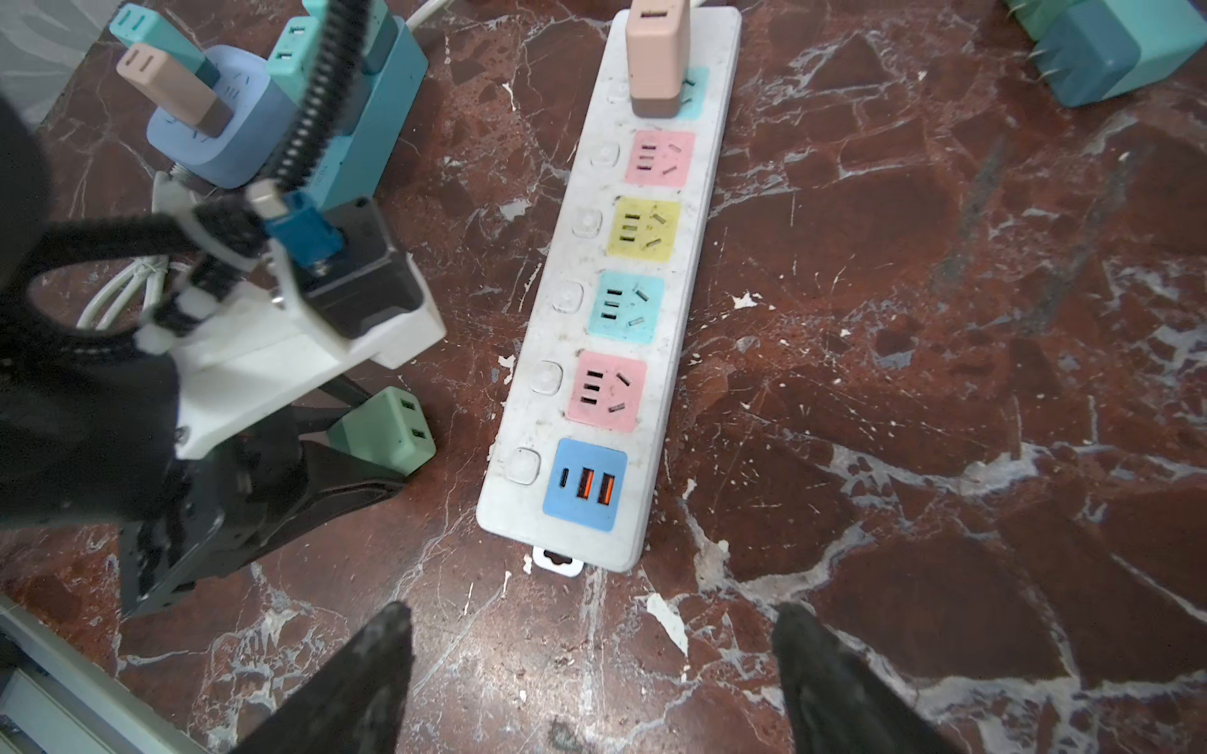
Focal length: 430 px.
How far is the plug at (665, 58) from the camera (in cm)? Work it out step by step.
Physical size ≈ 3.0 cm
Endpoints: (627, 58), (688, 58)
Size in the image = 688 - 627 = 61 px
Depth = focal length · physical size / size in the image = 430 · 3.0 / 61 = 21.1 cm
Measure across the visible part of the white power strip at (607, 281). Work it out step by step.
Physical size ≈ 7.8 cm
Endpoints: (545, 268), (689, 299)
Size in the image = √((689 - 545)² + (299 - 268)²) = 147 px
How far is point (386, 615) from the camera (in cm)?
8.9
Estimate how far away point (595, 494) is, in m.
0.195
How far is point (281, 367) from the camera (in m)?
0.148
